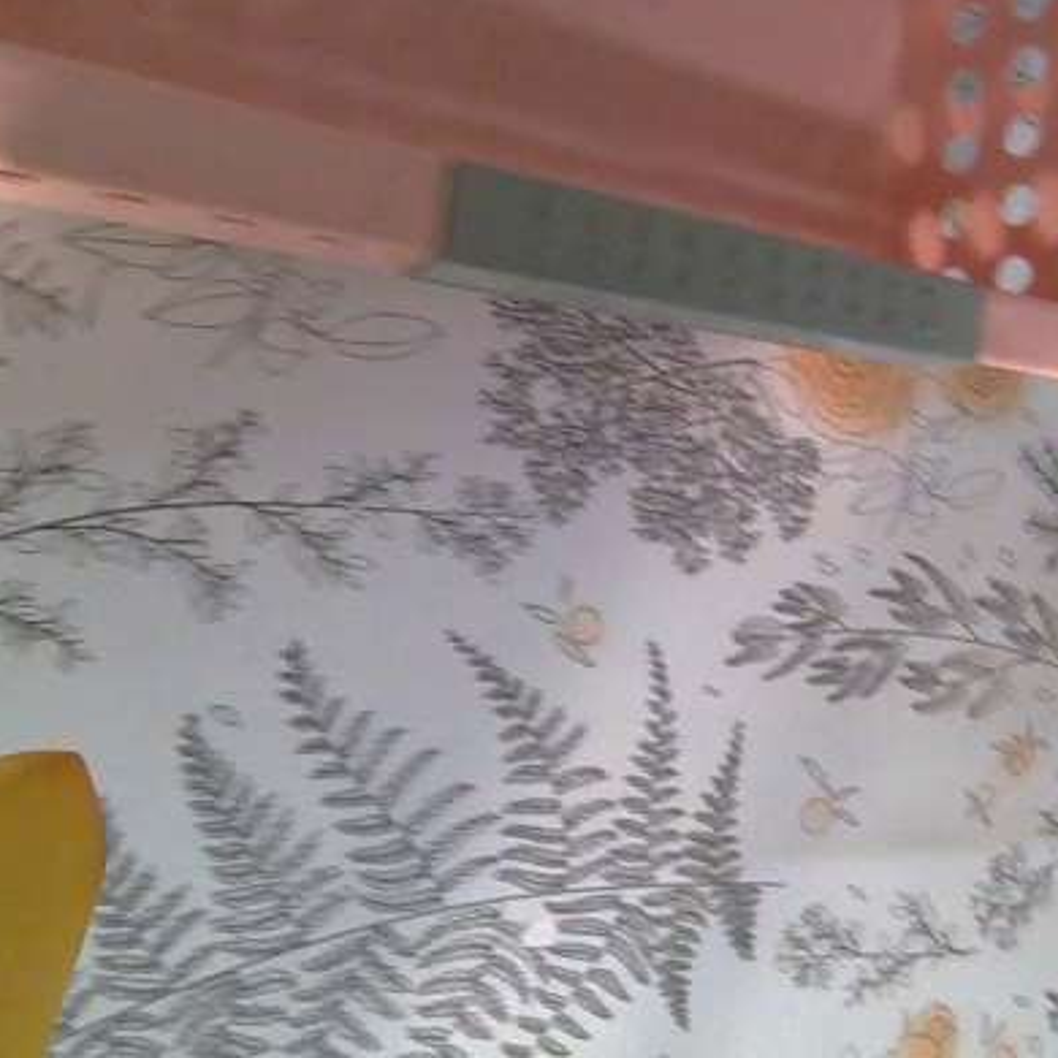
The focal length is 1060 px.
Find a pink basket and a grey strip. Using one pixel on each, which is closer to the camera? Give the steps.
Pink basket: at (912, 14), depth ≈ 24.7 cm
Grey strip: at (533, 237), depth ≈ 11.4 cm
Comparison: 11.4 < 24.7
Closer: grey strip
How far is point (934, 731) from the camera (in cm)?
24.8
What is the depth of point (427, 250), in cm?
10.9
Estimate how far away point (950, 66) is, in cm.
23.6
